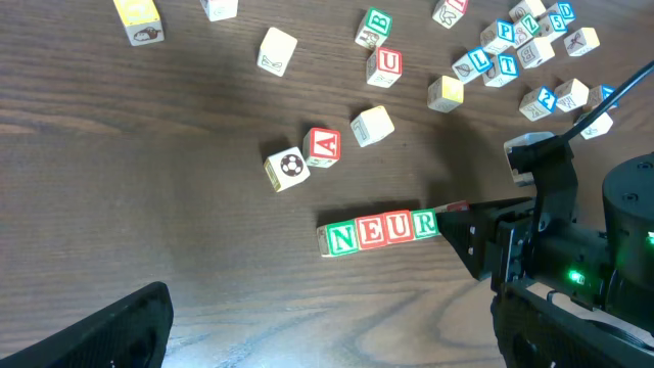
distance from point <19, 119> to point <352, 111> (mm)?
298mm
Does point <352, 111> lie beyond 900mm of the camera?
no
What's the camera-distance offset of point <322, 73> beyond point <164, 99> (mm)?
62mm
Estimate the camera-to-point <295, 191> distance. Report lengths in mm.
331mm
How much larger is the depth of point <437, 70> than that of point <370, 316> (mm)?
100mm
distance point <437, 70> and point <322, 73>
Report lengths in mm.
161mm
